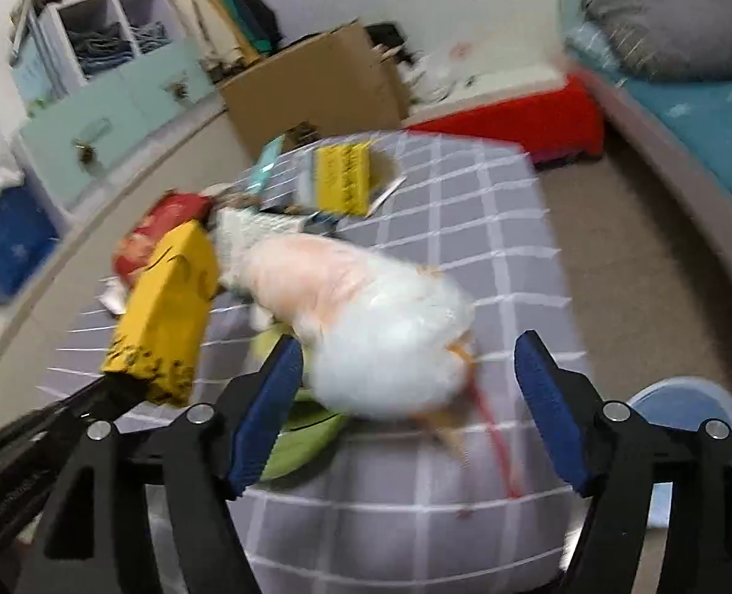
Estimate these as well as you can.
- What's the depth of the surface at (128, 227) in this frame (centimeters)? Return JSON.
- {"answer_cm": 76}
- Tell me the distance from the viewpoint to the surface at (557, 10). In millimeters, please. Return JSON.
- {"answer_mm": 1108}
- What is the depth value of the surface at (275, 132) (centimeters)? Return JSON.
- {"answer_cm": 109}
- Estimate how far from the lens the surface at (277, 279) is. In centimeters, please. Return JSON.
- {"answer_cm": 17}
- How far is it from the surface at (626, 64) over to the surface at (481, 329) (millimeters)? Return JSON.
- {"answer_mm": 1286}
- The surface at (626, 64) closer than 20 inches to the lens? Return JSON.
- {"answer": false}
